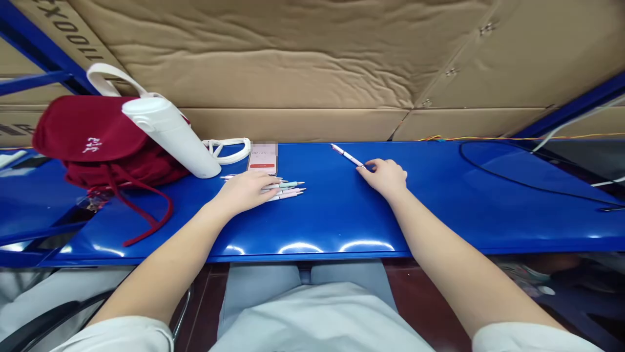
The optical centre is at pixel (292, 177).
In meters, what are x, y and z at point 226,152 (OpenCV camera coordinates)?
(-0.208, -0.103, 0.486)

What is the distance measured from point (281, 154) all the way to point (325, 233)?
0.295 metres

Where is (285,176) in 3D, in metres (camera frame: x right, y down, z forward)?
(-0.017, 0.000, 0.383)

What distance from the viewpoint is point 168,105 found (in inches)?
9.35

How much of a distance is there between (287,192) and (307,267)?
392mm

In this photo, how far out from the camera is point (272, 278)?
0.399m

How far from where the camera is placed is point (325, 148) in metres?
0.458

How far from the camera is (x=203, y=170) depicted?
35.0 cm

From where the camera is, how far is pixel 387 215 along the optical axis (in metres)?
0.311

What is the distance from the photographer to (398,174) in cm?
32.6

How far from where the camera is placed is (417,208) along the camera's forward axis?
269 millimetres

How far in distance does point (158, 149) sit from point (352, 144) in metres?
0.505

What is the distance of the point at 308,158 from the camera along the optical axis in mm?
428

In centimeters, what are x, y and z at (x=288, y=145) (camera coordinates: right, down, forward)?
(-1.3, -12.6, 47.0)

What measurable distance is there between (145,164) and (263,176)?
23.2 cm

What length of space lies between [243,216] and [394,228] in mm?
290

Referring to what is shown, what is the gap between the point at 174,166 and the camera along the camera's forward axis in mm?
343

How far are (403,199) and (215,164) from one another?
42.4cm
